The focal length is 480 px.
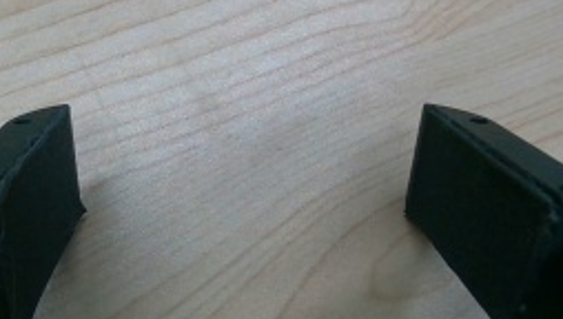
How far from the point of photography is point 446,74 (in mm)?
129

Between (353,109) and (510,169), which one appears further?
(353,109)

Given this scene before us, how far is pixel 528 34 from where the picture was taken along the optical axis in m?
0.14

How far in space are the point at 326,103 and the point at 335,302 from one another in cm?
4.7

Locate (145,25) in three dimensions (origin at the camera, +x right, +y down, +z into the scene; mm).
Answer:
(-36, -35, 123)

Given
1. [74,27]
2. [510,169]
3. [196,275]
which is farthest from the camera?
[74,27]

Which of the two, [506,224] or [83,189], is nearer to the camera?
[506,224]

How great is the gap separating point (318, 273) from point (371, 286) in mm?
11

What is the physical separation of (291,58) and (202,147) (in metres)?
0.03

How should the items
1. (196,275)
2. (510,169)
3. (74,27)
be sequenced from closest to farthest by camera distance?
(510,169)
(196,275)
(74,27)

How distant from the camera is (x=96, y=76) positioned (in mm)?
115

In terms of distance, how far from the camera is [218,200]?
0.11 metres

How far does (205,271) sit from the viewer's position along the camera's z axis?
10.0 cm

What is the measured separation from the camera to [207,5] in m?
0.13

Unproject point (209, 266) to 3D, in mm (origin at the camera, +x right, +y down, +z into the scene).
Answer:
(-15, 23, 100)

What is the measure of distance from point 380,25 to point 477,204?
2.56 inches

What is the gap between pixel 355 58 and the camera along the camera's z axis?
0.417 ft

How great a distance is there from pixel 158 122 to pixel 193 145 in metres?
0.01

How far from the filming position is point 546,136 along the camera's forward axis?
12.5 centimetres

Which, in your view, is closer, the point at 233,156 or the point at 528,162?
the point at 528,162

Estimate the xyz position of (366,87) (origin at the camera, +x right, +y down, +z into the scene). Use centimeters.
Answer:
(2.1, -1.8, 12.4)

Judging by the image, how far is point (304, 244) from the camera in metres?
0.11
